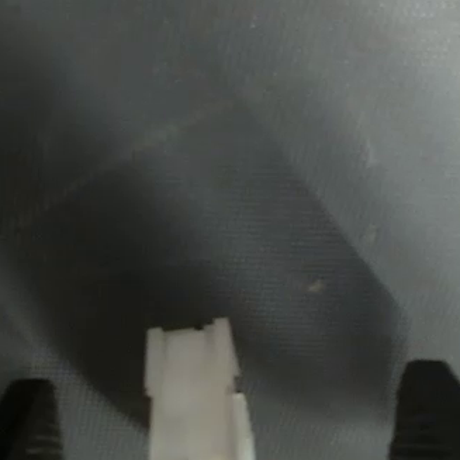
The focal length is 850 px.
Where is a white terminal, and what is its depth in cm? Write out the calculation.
Position in the image: (200, 432)
Edge pixels: (149, 434), (251, 426)
Apparent span = √((251 − 149)² + (434 − 426)²) = 102 px
True span ≈ 1.3 cm
Distance from the camera = focal length × true span / apparent span = 850 × 1.3 / 102 = 10.8 cm
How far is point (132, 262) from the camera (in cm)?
11.7
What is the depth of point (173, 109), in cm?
10.6
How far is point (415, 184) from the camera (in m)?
0.111
